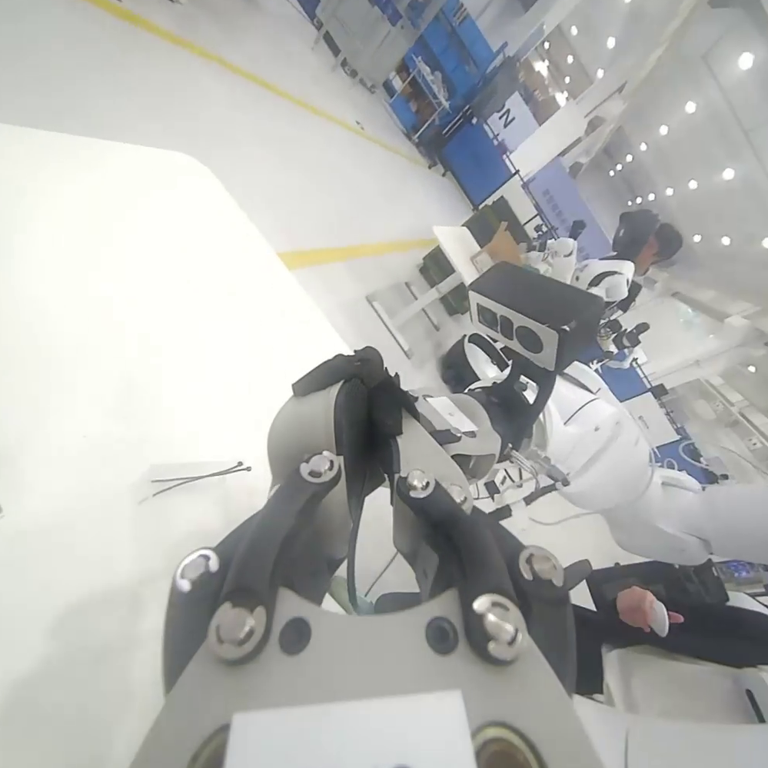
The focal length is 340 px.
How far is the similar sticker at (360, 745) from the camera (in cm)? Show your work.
Physical size ≈ 3.4 cm
Edge pixels: (225, 745), (472, 745)
Apparent size = 472 - 225 = 247 px
Distance from the camera = focal length * physical size / apparent size = 340 * 3.4 / 247 = 4.7 cm
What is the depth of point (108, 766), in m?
0.242
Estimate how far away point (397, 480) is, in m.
0.090
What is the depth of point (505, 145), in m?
5.615
